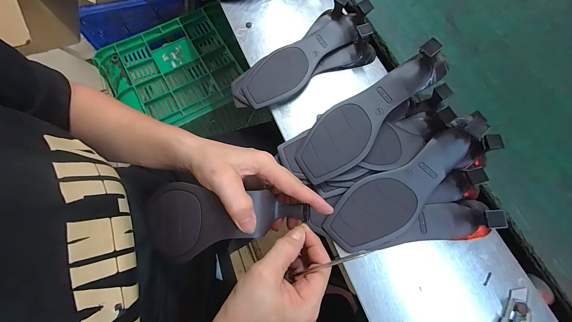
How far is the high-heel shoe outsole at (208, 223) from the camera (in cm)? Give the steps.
Edges: (160, 253), (307, 204)
Real size ~ 15.7 cm
Apparent size = sqrt((307 - 160)**2 + (253 - 204)**2) = 155 px
Focal length ~ 260 px
Distance = focal length * real size / apparent size = 260 * 15.7 / 155 = 26.3 cm
